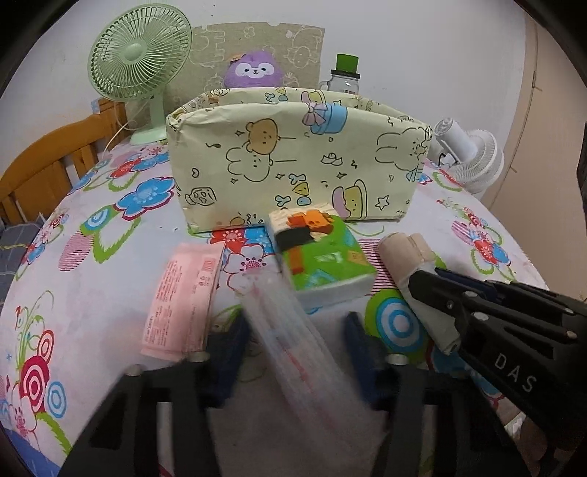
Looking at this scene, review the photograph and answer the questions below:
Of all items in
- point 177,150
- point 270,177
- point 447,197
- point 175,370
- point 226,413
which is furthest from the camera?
point 447,197

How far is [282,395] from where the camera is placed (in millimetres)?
98

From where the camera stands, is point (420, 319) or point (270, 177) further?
point (270, 177)

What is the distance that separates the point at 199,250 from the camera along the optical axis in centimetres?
15.4

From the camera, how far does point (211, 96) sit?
7.66 inches

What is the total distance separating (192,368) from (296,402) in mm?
55

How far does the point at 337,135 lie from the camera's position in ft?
0.428

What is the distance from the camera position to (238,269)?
0.152m

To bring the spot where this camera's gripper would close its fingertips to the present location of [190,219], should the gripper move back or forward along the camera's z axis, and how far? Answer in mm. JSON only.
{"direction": "forward", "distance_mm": 31}

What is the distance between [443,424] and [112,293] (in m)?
0.204

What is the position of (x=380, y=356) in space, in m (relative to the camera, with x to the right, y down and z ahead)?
(0.033, 0.039, 0.078)

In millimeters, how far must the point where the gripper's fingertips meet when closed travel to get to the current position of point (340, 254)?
45

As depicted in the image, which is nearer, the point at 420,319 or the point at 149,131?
the point at 420,319

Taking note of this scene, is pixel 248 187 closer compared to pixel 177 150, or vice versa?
pixel 177 150

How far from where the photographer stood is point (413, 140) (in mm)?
138

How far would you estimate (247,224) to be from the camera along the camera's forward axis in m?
0.173

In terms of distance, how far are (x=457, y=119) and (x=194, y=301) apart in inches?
42.15

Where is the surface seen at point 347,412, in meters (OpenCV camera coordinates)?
(0.025, 0.075, 0.088)

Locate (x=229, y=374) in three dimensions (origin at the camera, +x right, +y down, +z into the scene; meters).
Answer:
(-0.024, 0.043, 0.071)

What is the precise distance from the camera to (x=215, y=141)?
117mm

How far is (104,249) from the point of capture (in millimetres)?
154

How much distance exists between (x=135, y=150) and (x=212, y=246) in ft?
1.216

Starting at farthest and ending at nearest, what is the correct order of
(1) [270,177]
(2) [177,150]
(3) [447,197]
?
(3) [447,197] → (1) [270,177] → (2) [177,150]

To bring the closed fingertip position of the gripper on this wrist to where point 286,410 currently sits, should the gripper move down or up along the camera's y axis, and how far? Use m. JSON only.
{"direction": "down", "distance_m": 0.041}

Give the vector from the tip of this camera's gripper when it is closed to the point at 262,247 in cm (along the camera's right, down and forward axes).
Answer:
(-2.5, -4.1, 3.7)

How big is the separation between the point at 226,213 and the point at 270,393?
0.123m

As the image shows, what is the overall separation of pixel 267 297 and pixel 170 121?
11.5 cm
